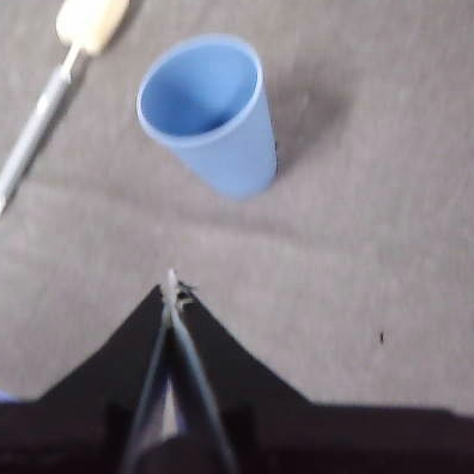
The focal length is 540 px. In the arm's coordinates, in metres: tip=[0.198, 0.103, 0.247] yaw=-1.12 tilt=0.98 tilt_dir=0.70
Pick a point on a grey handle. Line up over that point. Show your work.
Grey handle: at (50, 97)
Going straight down, the gripper lands at: (302, 440)
Offset right in the image ≈ -0.202 m
Offset up in the image ≈ 0.315 m
Image right, in the arm's axes = (cos(yaw), sin(yaw)) = (cos(-1.12), sin(-1.12)) = (0.436, -0.900)
Image up, in the arm's axes = (-sin(yaw), cos(yaw)) = (0.900, 0.436)
Move = offset right × image right + offset up × image up = -0.202 × (0.436, -0.900) + 0.315 × (0.900, 0.436) = (0.195, 0.319) m
Target = tip + move = (0.198, 0.103) + (0.195, 0.319) = (0.393, 0.422) m
Length of the move = √(0.195² + 0.319²) = 0.374 m
Lined up already (within 0.02 m)? 0.374 ≥ 0.02, so no
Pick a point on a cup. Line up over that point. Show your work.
Cup: at (202, 103)
Going straight down, the gripper lands at: (302, 440)
Offset right in the image ≈ -0.036 m
Offset up in the image ≈ 0.222 m
Image right, in the arm's axes = (cos(yaw), sin(yaw)) = (cos(-1.12), sin(-1.12)) = (0.436, -0.900)
Image up, in the arm's axes = (-sin(yaw), cos(yaw)) = (0.900, 0.436)
Move = offset right × image right + offset up × image up = -0.036 × (0.436, -0.900) + 0.222 × (0.900, 0.436) = (0.184, 0.129) m
Target = tip + move = (0.198, 0.103) + (0.184, 0.129) = (0.382, 0.232) m
Length of the move = √(0.184² + 0.129²) = 0.225 m
Lined up already (within 0.02 m)? 0.225 ≥ 0.02, so no
